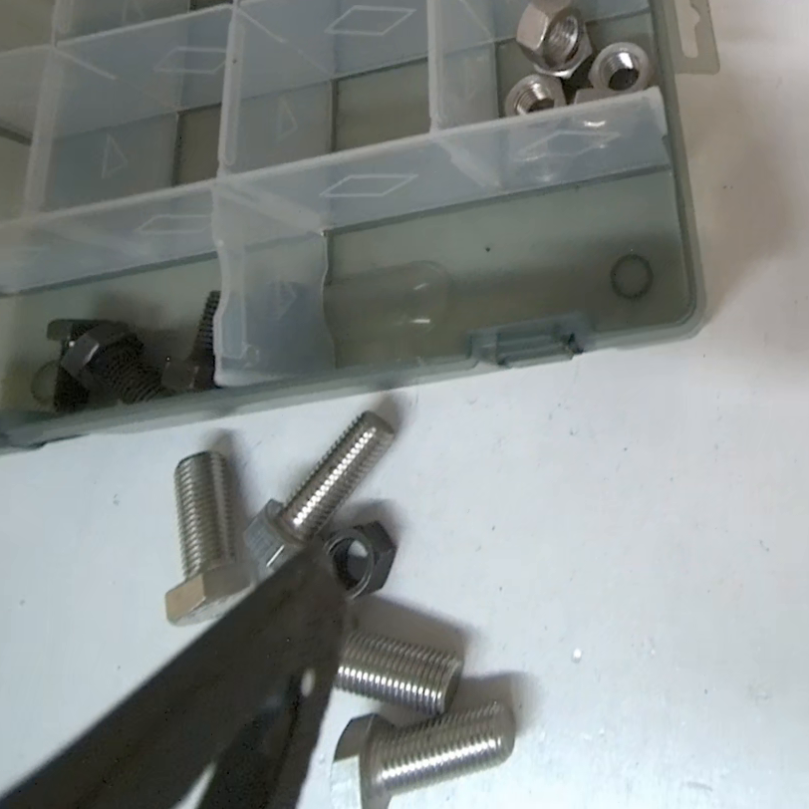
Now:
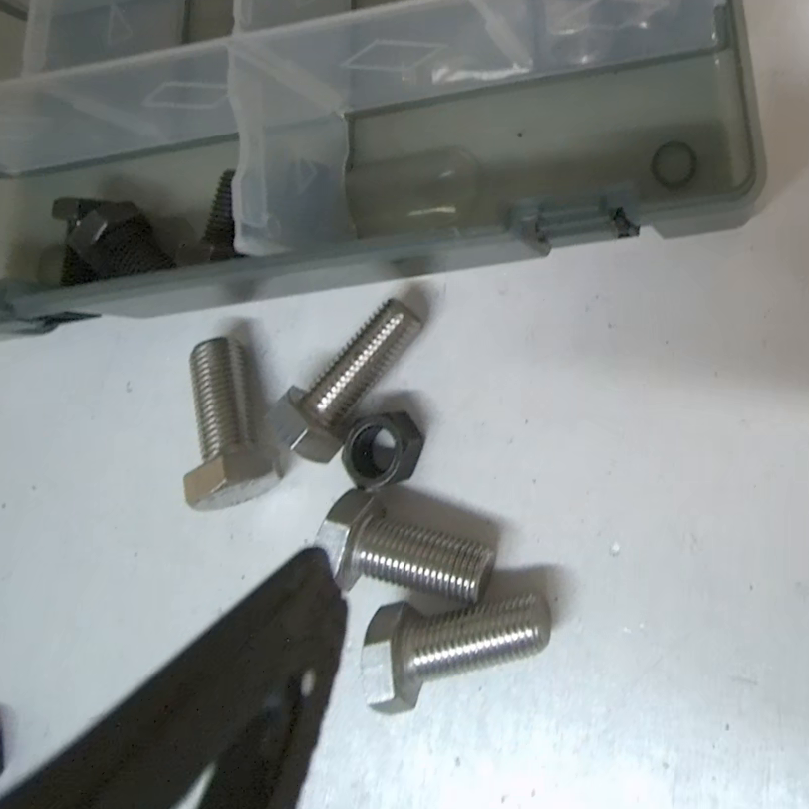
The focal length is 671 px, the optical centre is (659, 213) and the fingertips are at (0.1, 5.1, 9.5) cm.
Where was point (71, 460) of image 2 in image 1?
[58, 575]
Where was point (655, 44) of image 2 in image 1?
[612, 163]
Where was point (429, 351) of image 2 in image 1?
[401, 460]
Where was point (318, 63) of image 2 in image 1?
[298, 193]
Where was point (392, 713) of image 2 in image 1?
out of view
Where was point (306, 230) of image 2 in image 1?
[284, 354]
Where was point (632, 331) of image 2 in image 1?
[592, 438]
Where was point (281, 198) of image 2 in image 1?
[261, 325]
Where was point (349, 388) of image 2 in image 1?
[324, 502]
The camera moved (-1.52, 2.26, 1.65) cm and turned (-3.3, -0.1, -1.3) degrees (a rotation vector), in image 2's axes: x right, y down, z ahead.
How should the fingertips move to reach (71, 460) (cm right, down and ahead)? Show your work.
Same point in image 1: (58, 575)
Lens distortion: small, but non-square pixels can throw off triangulation
Depth by eye ≈ 23.6 cm
Right of the camera ≈ -20.8 cm
Down from the camera ≈ 8.1 cm
From the fingertips = (right, down, depth) − fingertips = (-20.8, 8.1, 23.6) − (0.1, 5.1, 9.5) = (-20.9, 3.0, 14.1) cm
Is that point where the fingertips would close? no
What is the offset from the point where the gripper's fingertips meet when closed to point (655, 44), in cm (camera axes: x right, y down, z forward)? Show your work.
Same point in image 1: (612, 163)
Lens distortion: small, but non-square pixels can throw off triangulation
Depth by eye ≈ 22.7 cm
Right of the camera ≈ -0.2 cm
Down from the camera ≈ -5.4 cm
From the fingertips = (right, down, depth) − fingertips = (-0.2, -5.4, 22.7) − (0.1, 5.1, 9.5) = (-0.3, -10.5, 13.2) cm
Is that point where the fingertips would close? no
